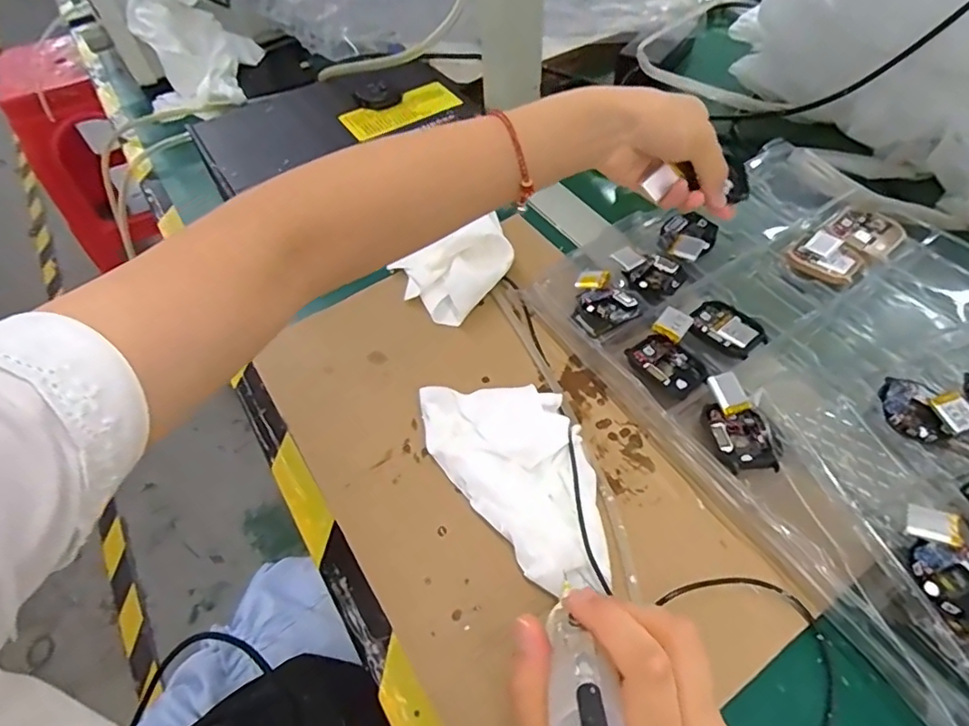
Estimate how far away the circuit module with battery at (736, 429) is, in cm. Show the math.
Opposite edges: (720, 374), (777, 472)
True span: about 7.1 cm
Span in the image = sqrt((777 - 720)^2 + (472 - 374)^2) = 113 px
Focal length: about 550 px
Distance from the camera = focal length * true span / span in the image = 550 * 7.1 / 113 = 34.6 cm
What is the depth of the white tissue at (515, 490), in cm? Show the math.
Opposite edges: (531, 384), (531, 582)
True span: about 12.2 cm
Span in the image = 582 - 384 = 198 px
Distance from the camera = focal length * true span / span in the image = 550 * 12.2 / 198 = 33.9 cm
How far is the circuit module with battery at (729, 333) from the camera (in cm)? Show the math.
Opposite edges: (701, 303), (766, 343)
True span: about 5.5 cm
Span in the image = sqrt((766 - 701)^2 + (343 - 303)^2) = 76 px
Distance from the camera = focal length * true span / span in the image = 550 * 5.5 / 76 = 39.8 cm
